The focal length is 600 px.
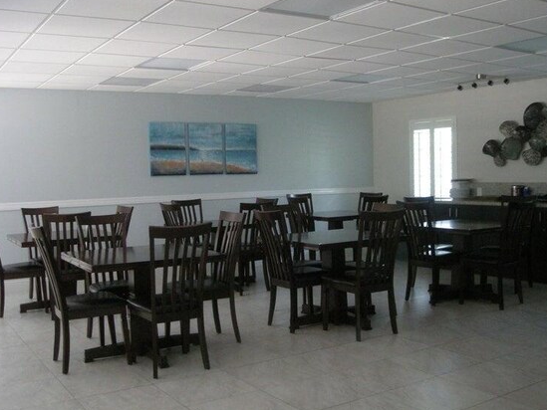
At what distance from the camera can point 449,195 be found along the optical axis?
8577mm

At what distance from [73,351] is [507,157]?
19.2ft

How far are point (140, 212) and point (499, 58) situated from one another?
4786 mm

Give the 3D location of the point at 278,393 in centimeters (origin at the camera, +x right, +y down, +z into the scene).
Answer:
(3, 113, 363)

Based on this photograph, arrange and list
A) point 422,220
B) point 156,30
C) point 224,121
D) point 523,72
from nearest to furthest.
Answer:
point 156,30, point 422,220, point 523,72, point 224,121

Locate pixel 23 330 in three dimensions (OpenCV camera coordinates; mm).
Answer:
(-2155, 1086, 5262)

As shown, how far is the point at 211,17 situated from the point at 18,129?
4.02 meters

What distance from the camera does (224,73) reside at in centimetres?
662

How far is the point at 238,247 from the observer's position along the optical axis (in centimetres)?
467

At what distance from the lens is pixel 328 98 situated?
9146 millimetres

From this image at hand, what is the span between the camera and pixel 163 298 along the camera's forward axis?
3957 mm

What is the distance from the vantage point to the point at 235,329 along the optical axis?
469cm

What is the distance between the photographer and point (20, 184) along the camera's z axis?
730cm

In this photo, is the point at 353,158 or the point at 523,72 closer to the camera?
the point at 523,72

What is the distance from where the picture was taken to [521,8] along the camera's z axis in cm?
419

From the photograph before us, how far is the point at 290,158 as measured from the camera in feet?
30.2

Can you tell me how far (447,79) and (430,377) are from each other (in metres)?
4.64

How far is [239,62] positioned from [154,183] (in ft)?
9.03

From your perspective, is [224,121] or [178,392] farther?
[224,121]

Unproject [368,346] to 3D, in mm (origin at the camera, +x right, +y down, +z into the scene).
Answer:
(711, 1066, 4506)

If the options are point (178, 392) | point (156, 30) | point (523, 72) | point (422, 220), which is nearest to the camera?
point (178, 392)

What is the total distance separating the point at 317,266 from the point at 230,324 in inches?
36.0

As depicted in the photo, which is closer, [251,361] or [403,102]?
[251,361]
